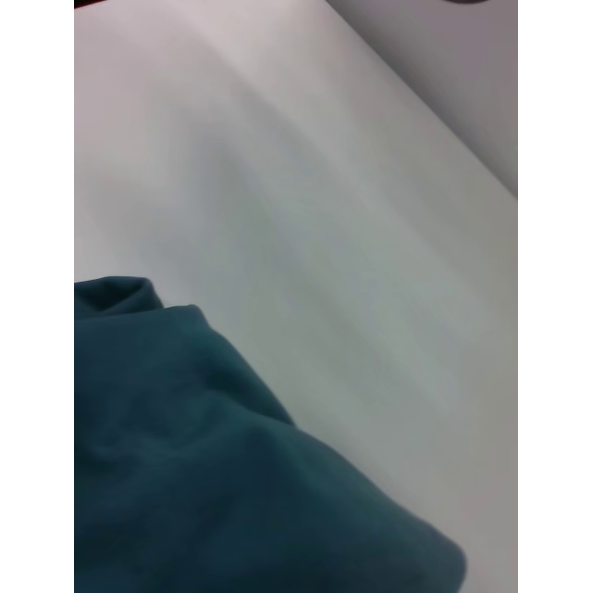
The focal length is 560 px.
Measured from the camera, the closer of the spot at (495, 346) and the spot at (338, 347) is the spot at (338, 347).
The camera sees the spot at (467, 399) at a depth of 16.7 inches.
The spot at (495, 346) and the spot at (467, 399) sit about 3.3 inches from each other.
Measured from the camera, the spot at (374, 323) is 15.9 inches away.
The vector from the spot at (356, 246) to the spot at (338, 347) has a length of 4.1 inches.
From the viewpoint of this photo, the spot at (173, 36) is 17.3 inches away.
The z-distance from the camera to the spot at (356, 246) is 17.3 inches.
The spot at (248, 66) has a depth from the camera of 19.0 inches.
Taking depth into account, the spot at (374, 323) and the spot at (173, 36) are 10.7 inches apart.
